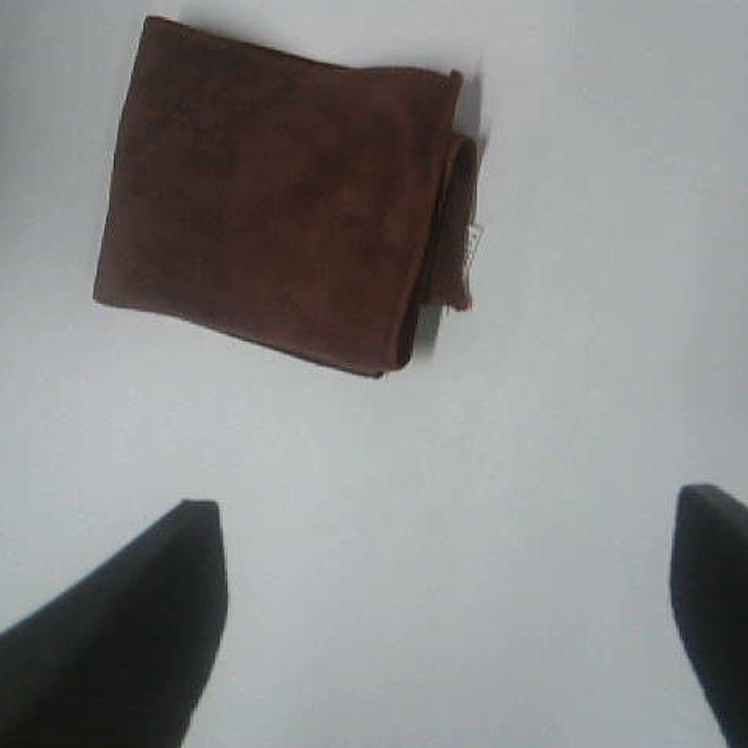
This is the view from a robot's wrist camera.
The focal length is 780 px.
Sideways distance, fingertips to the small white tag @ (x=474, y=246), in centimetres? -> right: 2.0 centimetres
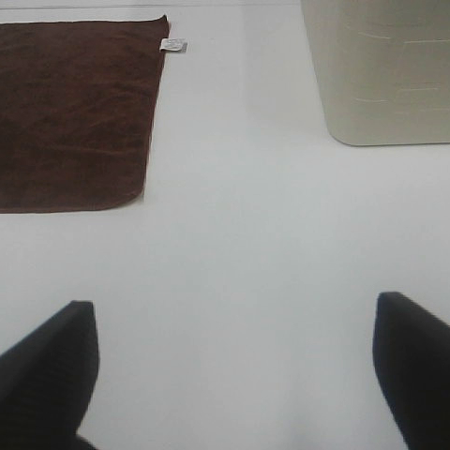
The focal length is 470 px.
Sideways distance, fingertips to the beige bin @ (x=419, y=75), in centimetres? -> right: 17.3 centimetres
